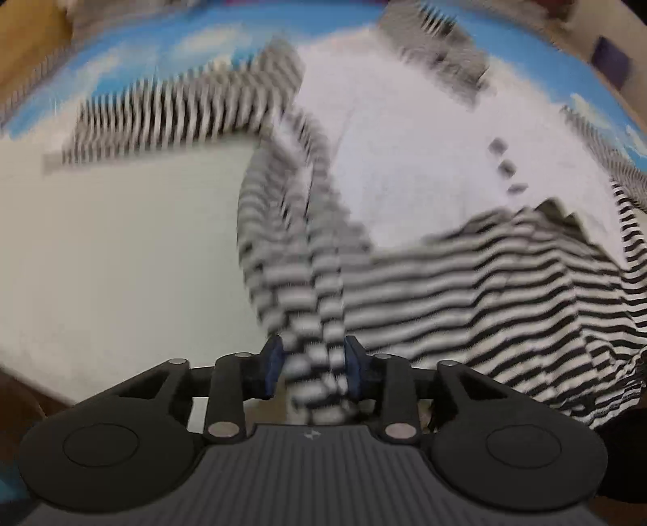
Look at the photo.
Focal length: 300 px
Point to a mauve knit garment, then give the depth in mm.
no mauve knit garment visible

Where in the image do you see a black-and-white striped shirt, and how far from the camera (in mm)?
[464, 283], 206 mm

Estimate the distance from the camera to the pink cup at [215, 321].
no pink cup in view

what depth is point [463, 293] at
approx. 203 mm

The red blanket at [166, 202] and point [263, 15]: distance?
no red blanket in view

